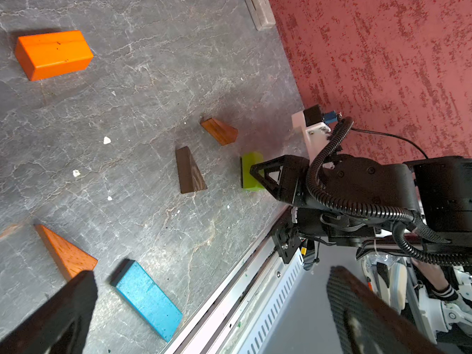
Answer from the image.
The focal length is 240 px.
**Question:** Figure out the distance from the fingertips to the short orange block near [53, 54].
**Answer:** 24.9 centimeters.

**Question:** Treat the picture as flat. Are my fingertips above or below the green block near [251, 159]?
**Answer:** Below.

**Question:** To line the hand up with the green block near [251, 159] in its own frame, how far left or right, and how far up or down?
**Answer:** 7.2 centimeters to the right and 13.1 centimeters down.

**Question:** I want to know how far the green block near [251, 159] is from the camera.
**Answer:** 43.7 centimeters.

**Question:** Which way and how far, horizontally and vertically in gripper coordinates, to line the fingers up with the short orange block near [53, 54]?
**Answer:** 15.7 centimeters to the left and 5.7 centimeters up.

